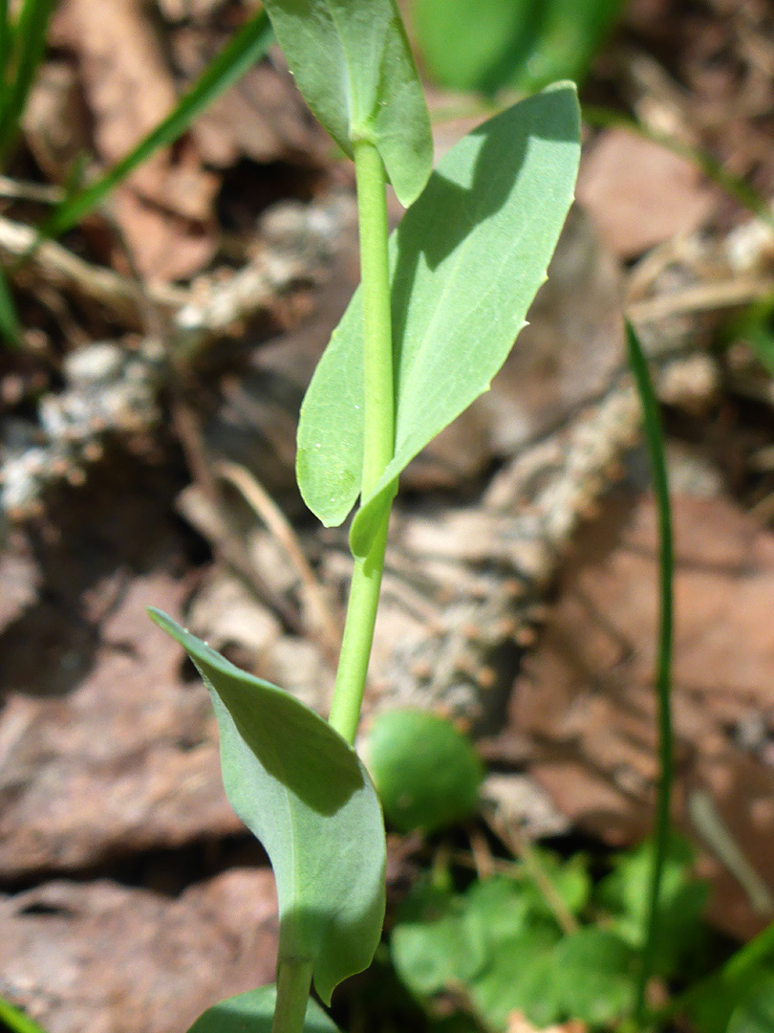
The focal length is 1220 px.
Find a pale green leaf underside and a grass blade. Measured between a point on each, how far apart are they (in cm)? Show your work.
Pale green leaf underside: pixel (446, 298), depth ~ 10.1 cm
Grass blade: pixel (662, 648), depth ~ 13.5 cm
Offset across the image ~ 4.1 cm
Depth offset = 13.5 - 10.1 = 3.4 cm
Straight-line distance = sqrt(offset across the image**2 + depth offset**2) = sqrt(4.1**2 + 3.4**2) = 5.3 cm
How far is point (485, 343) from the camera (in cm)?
9.8
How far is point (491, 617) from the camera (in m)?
0.177
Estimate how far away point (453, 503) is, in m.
0.197
